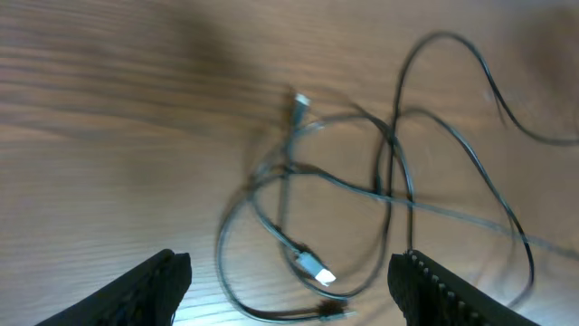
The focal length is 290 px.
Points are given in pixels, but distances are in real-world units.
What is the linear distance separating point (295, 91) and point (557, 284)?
46.9 cm

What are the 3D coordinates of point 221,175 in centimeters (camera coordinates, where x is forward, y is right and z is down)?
(25.8, -6.2, 1.0)

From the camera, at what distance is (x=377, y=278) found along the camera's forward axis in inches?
12.05

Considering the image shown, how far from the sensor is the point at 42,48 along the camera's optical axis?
0.220m

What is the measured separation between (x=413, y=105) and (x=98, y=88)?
1.074 ft

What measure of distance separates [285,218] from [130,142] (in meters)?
0.147

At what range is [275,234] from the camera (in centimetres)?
27.0

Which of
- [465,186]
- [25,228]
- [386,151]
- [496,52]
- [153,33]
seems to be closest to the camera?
[25,228]

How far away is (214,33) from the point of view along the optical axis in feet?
0.895

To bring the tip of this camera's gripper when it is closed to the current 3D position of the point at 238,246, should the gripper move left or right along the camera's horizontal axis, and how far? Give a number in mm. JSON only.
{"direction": "left", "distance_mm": 46}

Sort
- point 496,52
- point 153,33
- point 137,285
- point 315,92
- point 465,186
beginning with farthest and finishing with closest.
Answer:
1. point 496,52
2. point 465,186
3. point 315,92
4. point 153,33
5. point 137,285

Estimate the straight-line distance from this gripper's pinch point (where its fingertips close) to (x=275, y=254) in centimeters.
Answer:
18.0

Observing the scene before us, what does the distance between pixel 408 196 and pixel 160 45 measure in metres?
0.296

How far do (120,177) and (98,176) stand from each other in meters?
0.015

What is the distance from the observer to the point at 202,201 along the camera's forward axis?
249 mm

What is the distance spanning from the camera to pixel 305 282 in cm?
27.5

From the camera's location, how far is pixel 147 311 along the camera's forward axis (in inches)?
3.07

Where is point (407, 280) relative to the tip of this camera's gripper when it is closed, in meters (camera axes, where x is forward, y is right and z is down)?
(-0.003, 0.037, 0.003)

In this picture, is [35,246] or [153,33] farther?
[153,33]

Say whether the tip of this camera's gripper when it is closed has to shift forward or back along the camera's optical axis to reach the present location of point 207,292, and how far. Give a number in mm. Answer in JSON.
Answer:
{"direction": "forward", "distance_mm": 147}

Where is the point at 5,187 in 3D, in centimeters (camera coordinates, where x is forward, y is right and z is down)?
(20.1, -19.8, 1.7)

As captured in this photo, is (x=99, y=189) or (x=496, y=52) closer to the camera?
(x=99, y=189)

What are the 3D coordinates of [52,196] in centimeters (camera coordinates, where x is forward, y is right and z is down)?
(21.0, -17.4, 2.4)

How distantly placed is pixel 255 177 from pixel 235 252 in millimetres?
67

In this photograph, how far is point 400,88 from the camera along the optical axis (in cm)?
35.2

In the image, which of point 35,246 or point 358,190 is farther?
point 358,190

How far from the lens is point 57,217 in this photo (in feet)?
0.688
